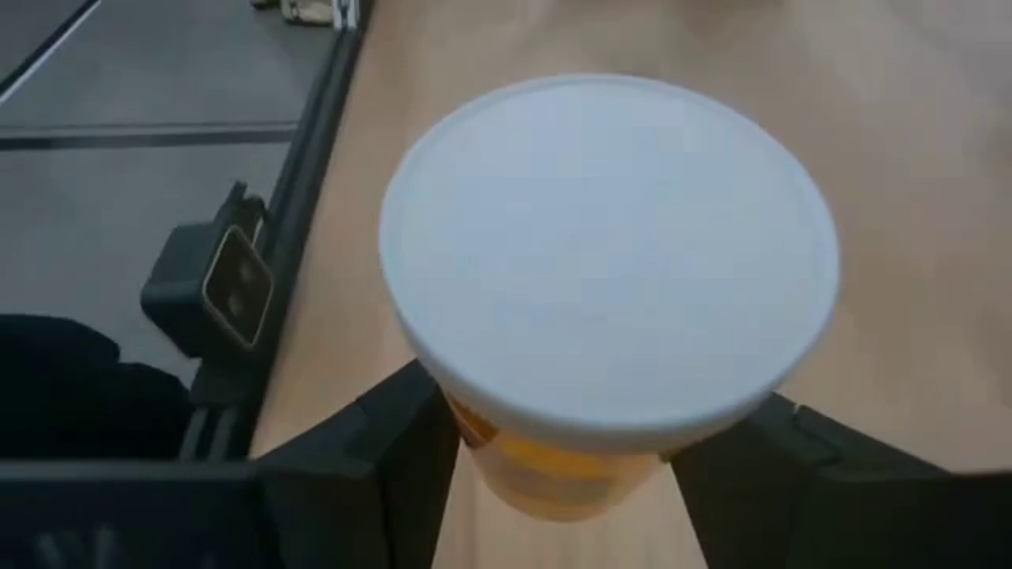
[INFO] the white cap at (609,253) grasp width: 4.5 cm.
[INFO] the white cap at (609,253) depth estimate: 5.3 cm.
